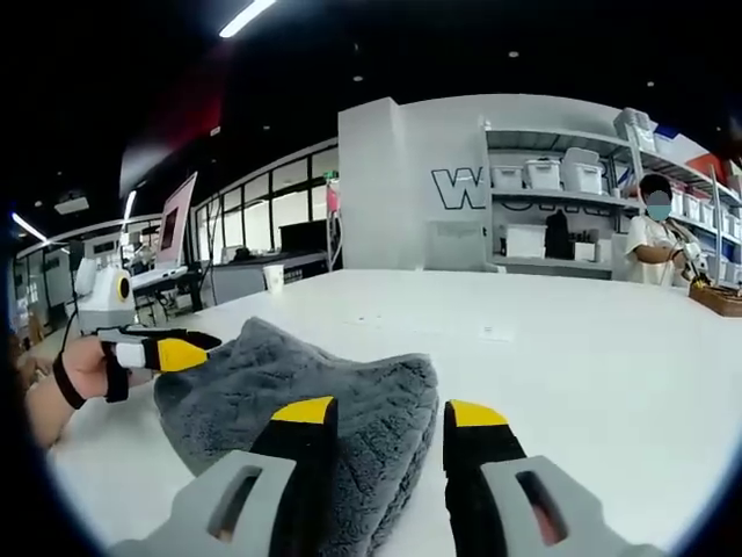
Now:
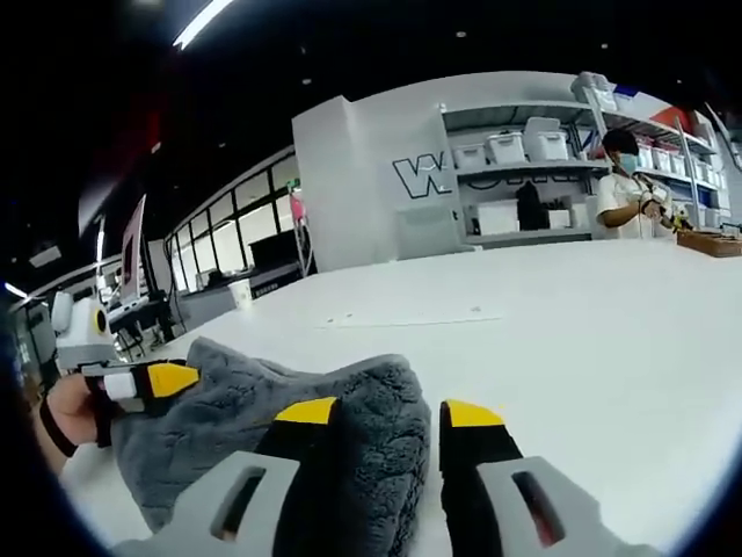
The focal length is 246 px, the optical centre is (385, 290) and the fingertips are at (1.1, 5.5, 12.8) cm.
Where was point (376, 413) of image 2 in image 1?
[407, 391]
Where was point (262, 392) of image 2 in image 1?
[313, 371]
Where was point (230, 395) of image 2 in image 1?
[286, 369]
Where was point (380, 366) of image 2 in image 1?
[413, 360]
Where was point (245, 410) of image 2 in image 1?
[299, 383]
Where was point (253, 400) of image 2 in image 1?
[306, 377]
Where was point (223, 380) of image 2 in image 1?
[280, 356]
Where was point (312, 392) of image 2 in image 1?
[356, 375]
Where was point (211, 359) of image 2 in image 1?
[268, 337]
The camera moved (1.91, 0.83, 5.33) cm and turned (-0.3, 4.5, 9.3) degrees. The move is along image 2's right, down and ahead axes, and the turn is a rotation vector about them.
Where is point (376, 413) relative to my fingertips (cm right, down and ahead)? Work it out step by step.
In image 1: (407, 391)
Lens distortion: too large to triangulate
Estimated depth ≈ 10.8 cm
Right of the camera ≈ -0.4 cm
Down from the camera ≈ 5.9 cm
Offset = (right, down, depth) - fingertips = (-0.4, 5.9, 10.8) - (1.1, 5.5, 12.8) = (-1.5, 0.4, -2.0) cm
If I closed now, would that point be between the fingertips? yes
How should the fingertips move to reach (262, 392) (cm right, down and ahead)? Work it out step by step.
In image 1: (313, 371)
Lens distortion: too large to triangulate
Estimated depth ≈ 14.9 cm
Right of the camera ≈ -8.8 cm
Down from the camera ≈ 7.3 cm
Offset = (right, down, depth) - fingertips = (-8.8, 7.3, 14.9) - (1.1, 5.5, 12.8) = (-9.9, 1.8, 2.1) cm
If I closed now, would that point be between the fingertips? no
